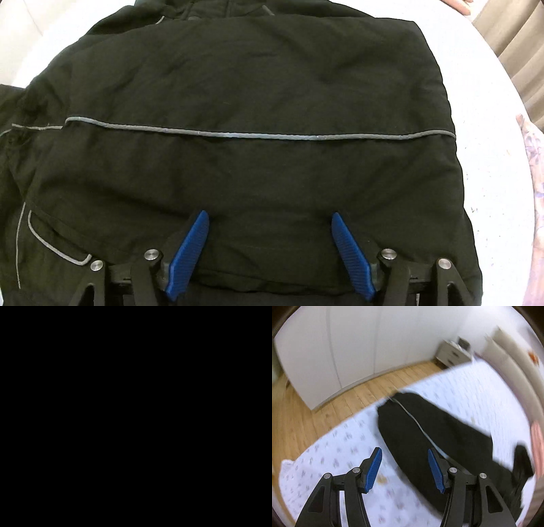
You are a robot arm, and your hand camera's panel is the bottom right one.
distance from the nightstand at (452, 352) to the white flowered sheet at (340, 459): 1633 millimeters
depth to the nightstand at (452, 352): 1124 millimeters
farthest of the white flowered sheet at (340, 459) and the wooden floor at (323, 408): the wooden floor
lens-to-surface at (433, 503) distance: 170 millimeters
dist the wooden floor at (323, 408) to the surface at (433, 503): 1092 millimeters
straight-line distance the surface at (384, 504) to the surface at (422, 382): 377 millimeters
